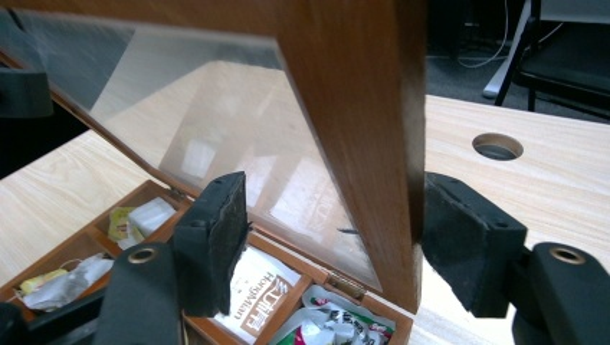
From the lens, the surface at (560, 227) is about 26 cm away.
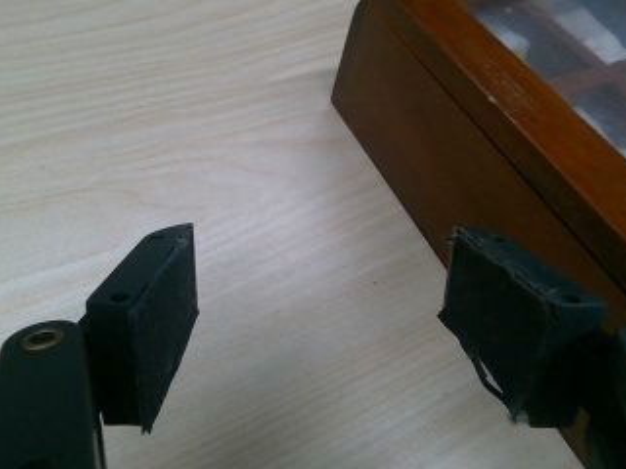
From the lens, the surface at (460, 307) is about 9 cm away.
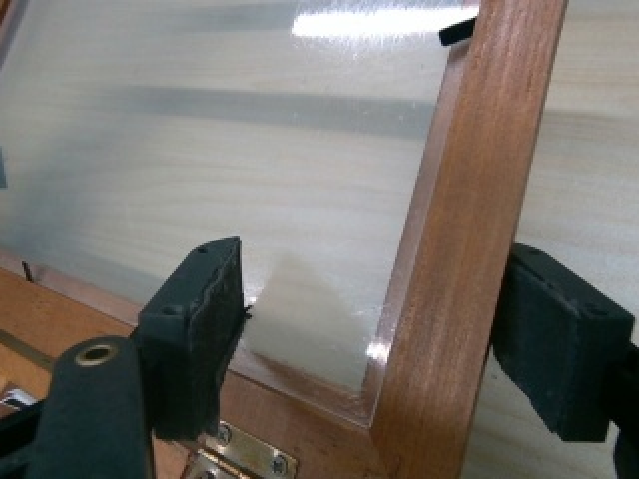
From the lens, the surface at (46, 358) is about 12 cm away.
